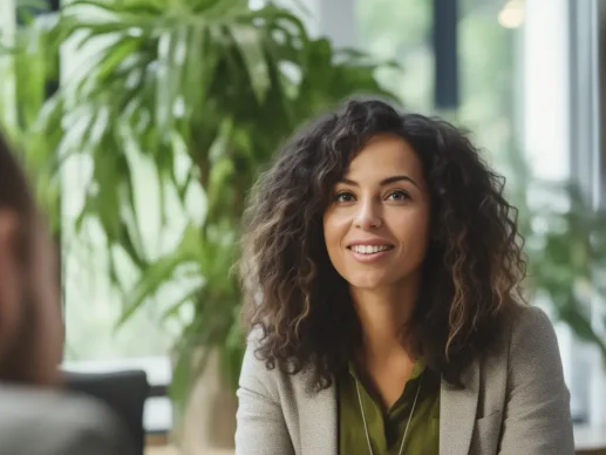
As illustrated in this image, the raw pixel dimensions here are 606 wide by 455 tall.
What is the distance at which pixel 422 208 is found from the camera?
237cm

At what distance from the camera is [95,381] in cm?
275

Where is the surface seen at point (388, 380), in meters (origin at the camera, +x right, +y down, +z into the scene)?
(0.16, 0.28, 2.37)

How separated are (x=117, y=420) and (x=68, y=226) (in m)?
1.03

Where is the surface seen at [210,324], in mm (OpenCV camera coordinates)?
(-246, 258, 3430)

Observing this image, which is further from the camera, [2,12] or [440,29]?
[440,29]

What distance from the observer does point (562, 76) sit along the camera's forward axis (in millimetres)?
7245

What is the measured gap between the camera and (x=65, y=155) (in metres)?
3.53

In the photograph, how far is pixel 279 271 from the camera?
2.43 meters

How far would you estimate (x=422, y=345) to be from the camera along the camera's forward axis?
7.64 feet

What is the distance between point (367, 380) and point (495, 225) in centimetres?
38

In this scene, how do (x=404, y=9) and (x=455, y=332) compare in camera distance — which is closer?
(x=455, y=332)

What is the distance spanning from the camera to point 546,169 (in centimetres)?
715

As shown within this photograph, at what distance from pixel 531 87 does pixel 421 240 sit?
16.5ft

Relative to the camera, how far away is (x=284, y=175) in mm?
2441

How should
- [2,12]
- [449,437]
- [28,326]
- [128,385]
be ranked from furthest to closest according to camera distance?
1. [2,12]
2. [128,385]
3. [449,437]
4. [28,326]

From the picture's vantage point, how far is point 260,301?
2484 millimetres

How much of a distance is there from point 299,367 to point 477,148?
1.82 ft

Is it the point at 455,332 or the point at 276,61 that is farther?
the point at 276,61

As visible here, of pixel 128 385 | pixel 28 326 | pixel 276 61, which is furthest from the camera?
pixel 276 61

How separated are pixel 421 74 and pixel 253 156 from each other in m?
3.13

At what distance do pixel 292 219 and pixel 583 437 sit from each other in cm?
230

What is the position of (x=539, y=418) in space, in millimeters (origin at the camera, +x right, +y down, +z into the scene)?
(413, 333, 2228)
